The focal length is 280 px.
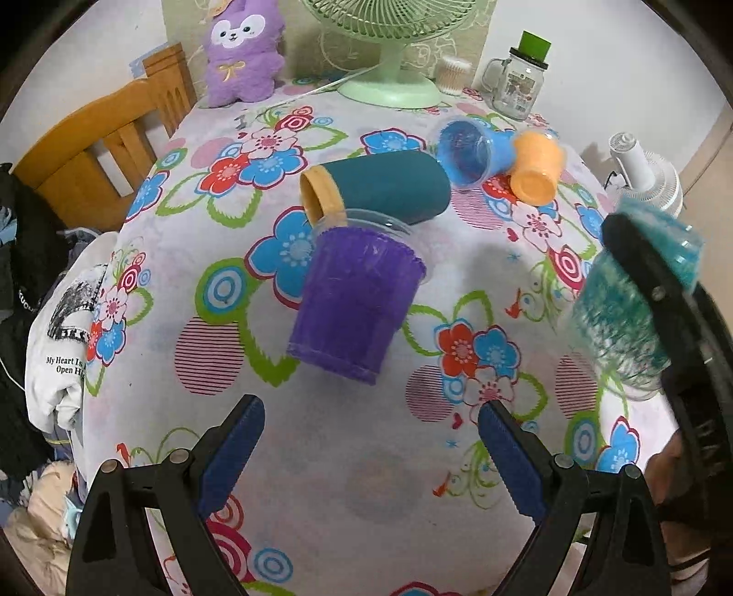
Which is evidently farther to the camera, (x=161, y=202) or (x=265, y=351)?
(x=161, y=202)

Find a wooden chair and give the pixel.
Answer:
(106, 142)

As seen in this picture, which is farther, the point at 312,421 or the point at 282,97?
the point at 282,97

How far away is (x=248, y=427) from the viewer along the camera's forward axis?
0.315 ft

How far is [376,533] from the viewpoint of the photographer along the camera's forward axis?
0.139m

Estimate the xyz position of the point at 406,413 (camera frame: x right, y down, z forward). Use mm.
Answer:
(24, 60, 172)

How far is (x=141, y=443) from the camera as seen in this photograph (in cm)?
14.2

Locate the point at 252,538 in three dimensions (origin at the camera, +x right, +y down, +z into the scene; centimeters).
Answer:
(-7.5, 14.2, 12.9)

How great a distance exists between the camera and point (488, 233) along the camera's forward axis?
0.238 m

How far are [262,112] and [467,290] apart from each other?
1.239 ft

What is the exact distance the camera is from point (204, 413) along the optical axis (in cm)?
15.9

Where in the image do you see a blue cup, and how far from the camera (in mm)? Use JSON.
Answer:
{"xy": [472, 149], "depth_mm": 242}

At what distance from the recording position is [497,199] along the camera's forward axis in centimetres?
26.0

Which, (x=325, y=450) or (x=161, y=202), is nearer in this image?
(x=325, y=450)

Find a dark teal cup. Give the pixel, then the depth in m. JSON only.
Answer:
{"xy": [385, 188], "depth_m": 0.181}

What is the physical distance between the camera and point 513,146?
245 mm

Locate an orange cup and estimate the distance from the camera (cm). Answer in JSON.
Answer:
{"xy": [536, 168], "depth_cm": 22.1}

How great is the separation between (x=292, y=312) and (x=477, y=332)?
13.4cm

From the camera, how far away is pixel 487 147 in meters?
0.204

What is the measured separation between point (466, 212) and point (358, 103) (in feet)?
0.837

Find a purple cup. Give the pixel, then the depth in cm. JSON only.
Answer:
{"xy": [353, 298], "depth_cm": 13.4}

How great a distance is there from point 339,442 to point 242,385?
2.88 inches
